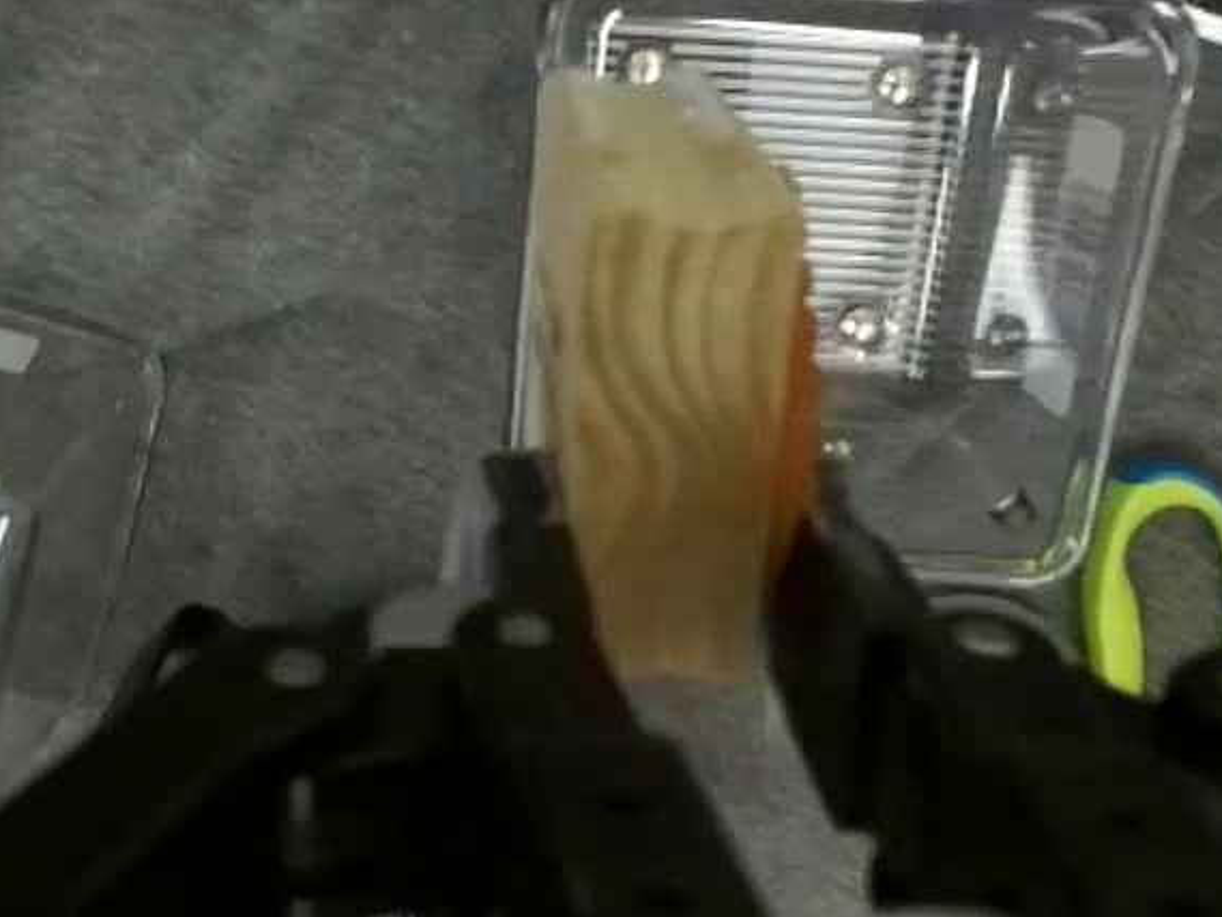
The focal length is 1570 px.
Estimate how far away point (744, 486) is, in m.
0.156
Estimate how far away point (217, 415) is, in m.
0.362
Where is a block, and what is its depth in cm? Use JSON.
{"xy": [681, 368], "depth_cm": 15.3}
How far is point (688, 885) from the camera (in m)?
0.090
